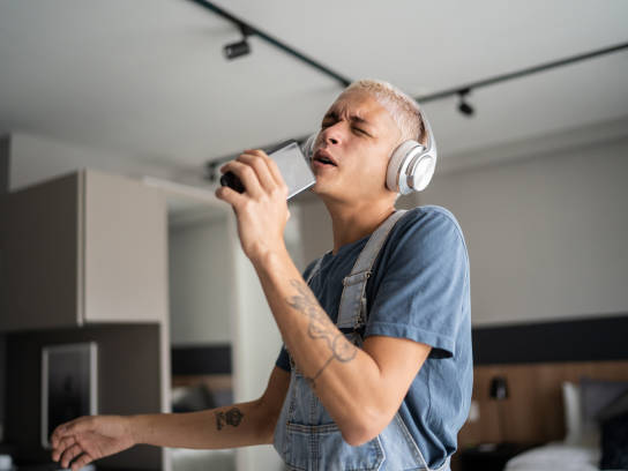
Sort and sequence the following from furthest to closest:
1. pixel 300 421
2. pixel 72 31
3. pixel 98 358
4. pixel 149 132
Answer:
pixel 149 132
pixel 98 358
pixel 72 31
pixel 300 421

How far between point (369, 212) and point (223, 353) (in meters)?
2.80

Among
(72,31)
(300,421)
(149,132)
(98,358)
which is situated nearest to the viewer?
(300,421)

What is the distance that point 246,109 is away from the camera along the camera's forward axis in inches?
157

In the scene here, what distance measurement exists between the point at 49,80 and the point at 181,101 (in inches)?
29.7

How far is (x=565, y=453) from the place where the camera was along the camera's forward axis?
12.9 ft

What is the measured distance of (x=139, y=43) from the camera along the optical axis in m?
3.03

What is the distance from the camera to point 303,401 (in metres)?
0.94

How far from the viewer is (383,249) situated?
3.16 feet

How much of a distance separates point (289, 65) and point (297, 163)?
2573mm

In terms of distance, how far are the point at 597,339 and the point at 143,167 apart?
379 centimetres

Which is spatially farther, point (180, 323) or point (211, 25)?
point (180, 323)

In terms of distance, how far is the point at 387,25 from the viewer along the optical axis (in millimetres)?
2969

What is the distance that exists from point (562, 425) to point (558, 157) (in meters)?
2.10

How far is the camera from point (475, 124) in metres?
4.58

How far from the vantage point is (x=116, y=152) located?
4.73m

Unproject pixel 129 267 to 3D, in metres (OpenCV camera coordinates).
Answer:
(-0.95, 0.16, 3.19)

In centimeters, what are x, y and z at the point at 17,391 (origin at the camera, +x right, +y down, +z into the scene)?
(-188, 99, 394)

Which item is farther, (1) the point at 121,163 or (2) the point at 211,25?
(1) the point at 121,163

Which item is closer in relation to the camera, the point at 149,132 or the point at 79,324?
the point at 79,324

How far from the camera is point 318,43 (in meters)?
3.14

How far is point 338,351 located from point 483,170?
4907 millimetres

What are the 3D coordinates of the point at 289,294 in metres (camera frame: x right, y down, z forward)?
(-0.03, 0.07, 0.77)
